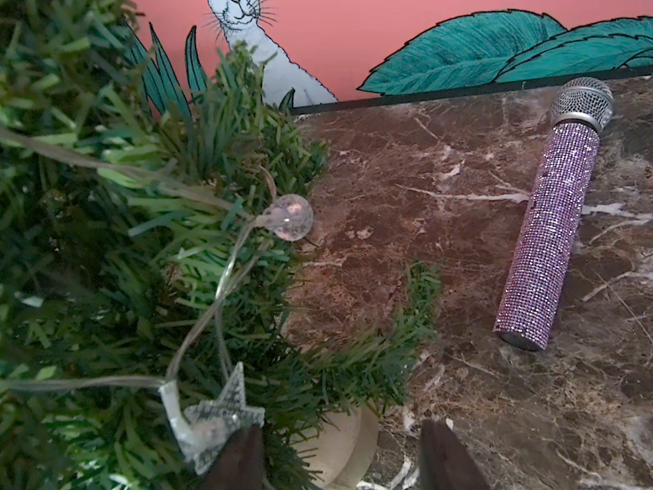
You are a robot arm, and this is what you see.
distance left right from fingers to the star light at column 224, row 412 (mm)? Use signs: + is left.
32
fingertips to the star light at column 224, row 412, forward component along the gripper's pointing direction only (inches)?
0.8
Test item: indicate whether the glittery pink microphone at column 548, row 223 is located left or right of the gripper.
right
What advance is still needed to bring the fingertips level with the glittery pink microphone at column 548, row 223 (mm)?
224
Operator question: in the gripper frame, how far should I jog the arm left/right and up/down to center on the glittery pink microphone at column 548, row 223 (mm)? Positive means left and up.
[-164, -63]
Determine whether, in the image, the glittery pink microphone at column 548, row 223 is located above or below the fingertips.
above
